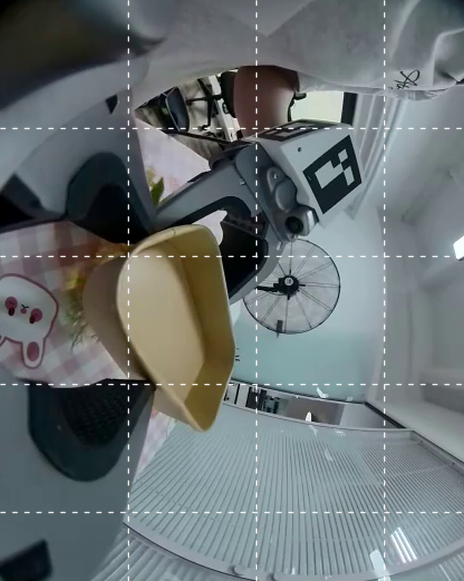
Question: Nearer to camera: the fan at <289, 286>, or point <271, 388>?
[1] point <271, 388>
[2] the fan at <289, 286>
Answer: 2

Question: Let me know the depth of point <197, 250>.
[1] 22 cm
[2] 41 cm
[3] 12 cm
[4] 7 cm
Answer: 3

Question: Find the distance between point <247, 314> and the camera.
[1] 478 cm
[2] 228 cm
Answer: 2

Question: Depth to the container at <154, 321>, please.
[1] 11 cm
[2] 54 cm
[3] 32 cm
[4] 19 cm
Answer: 1

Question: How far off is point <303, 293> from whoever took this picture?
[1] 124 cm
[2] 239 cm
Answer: 1

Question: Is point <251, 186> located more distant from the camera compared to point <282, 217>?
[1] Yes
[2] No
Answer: 2

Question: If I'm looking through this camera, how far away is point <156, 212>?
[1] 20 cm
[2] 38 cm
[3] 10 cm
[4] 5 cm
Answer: 3

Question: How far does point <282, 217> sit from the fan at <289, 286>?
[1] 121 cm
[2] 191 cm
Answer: 1

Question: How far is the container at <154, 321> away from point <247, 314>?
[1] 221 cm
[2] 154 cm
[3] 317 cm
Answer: 1

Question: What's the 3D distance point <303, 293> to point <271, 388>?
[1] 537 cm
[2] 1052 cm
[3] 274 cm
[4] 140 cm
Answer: 4

